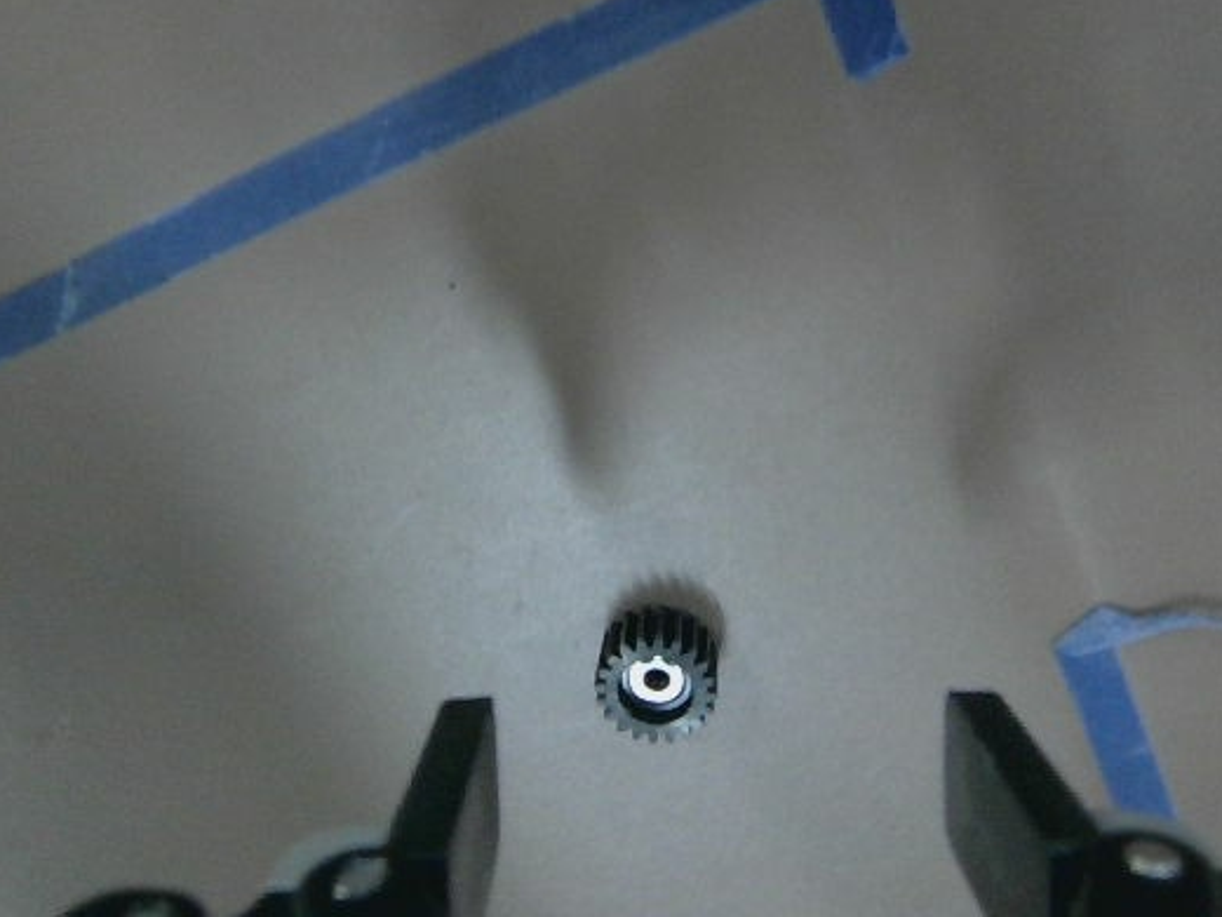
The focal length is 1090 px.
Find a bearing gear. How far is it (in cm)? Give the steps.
Position in the image: (656, 671)
Opposite edges: (653, 739), (660, 605)
Size in the image = √((660 - 653)² + (739 - 605)²) = 134 px
Real size ≈ 2.4 cm
Distance = focal length · real size / size in the image = 1090 · 2.4 / 134 = 19.5 cm
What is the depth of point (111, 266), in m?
0.186
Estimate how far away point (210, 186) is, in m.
0.181
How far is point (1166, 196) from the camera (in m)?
0.171
